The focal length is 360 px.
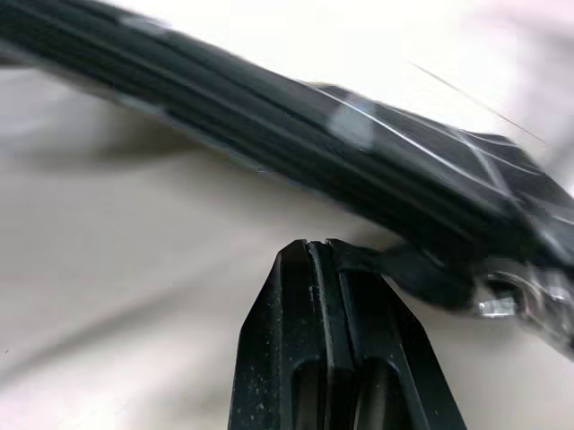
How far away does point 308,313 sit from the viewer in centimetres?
6.3

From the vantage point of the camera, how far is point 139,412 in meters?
0.096

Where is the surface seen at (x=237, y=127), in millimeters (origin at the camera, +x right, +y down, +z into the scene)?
(-9, -18, 73)

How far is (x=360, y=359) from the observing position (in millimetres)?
58

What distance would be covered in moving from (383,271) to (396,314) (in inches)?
0.49

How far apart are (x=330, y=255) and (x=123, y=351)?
2.90 inches

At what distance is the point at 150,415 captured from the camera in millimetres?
96

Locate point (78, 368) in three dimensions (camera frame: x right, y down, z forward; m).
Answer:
(-0.060, 0.045, 0.103)

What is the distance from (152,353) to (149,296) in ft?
0.059

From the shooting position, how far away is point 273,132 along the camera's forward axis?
2.87 inches

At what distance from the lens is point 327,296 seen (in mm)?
66

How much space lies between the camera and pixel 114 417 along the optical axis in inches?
3.77

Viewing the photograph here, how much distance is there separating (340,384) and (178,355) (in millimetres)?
62

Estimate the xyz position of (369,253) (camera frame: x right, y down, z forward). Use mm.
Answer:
(18, 8, 75)

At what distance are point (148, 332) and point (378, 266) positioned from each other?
0.247ft

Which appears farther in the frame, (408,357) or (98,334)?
(98,334)

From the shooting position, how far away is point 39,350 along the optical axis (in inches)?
4.16

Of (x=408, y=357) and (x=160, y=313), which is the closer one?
(x=408, y=357)

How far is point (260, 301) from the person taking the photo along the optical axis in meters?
0.065
